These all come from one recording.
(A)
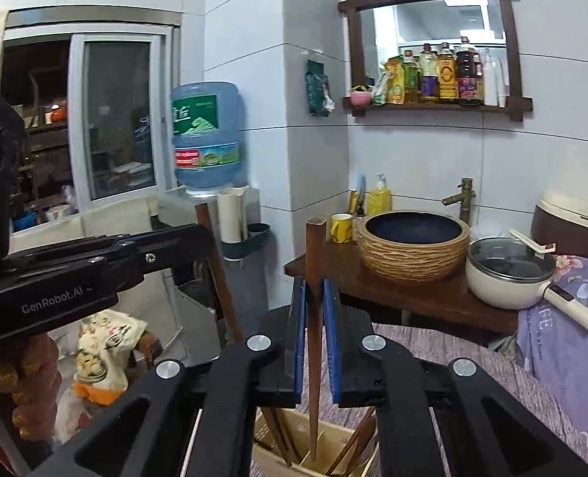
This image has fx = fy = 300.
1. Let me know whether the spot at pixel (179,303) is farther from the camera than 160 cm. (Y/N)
N
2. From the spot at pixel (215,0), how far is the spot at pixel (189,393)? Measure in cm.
144.9 cm
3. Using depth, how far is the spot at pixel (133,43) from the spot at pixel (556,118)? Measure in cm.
165.6 cm
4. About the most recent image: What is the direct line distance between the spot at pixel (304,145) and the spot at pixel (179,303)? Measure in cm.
87.2 cm
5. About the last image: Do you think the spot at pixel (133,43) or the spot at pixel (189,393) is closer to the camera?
the spot at pixel (189,393)
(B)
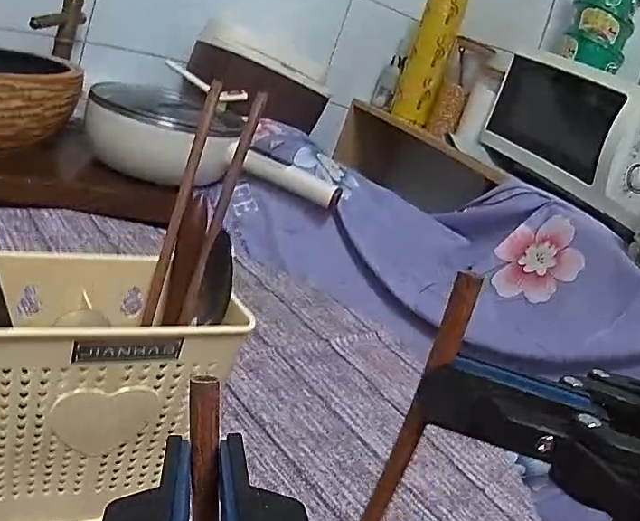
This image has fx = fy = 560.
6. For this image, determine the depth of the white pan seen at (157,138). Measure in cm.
80.6 cm
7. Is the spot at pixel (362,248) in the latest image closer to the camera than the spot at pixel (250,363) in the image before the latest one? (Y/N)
N
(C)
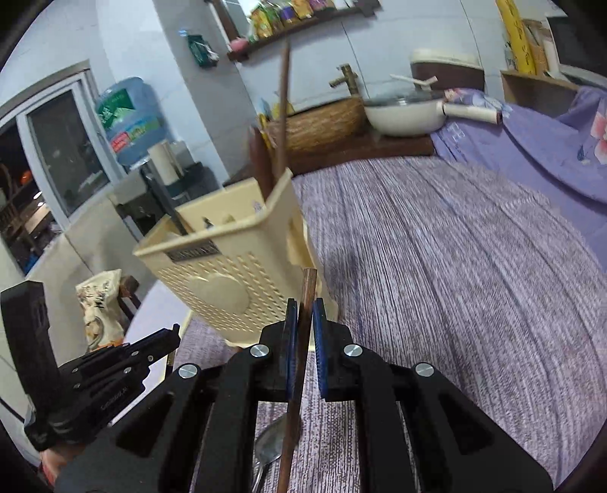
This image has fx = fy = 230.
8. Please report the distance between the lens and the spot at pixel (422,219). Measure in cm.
30.1 cm
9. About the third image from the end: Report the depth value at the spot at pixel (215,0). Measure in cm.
96.8 cm
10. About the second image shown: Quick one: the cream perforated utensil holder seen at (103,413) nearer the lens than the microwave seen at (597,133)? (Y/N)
Y
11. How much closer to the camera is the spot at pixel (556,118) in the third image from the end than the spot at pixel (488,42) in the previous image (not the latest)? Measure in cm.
61.0 cm
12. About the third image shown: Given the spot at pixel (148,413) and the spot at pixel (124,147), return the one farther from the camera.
the spot at pixel (124,147)
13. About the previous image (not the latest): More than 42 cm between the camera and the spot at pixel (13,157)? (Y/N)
Y
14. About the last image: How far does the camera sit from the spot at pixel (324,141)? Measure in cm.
71.0 cm
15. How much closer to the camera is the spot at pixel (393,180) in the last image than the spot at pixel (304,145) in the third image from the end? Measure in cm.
61.1 cm
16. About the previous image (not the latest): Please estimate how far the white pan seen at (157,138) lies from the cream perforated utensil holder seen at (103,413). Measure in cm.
63.8 cm
